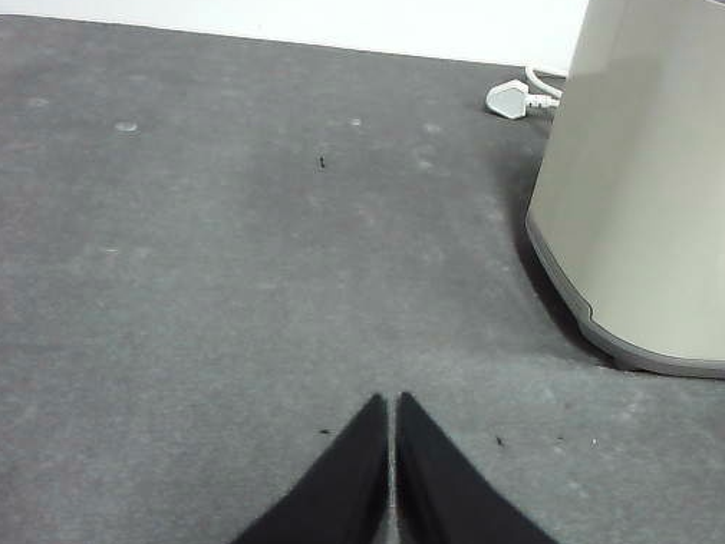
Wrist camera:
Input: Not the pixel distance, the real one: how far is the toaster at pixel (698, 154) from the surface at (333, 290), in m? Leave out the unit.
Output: 0.189
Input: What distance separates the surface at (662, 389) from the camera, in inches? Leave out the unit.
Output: 12.4
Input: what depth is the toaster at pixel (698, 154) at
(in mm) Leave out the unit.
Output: 250
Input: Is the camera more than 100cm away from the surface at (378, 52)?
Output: No
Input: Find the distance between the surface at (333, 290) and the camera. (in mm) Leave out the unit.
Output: 354
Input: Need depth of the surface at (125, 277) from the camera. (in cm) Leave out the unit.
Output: 34.6
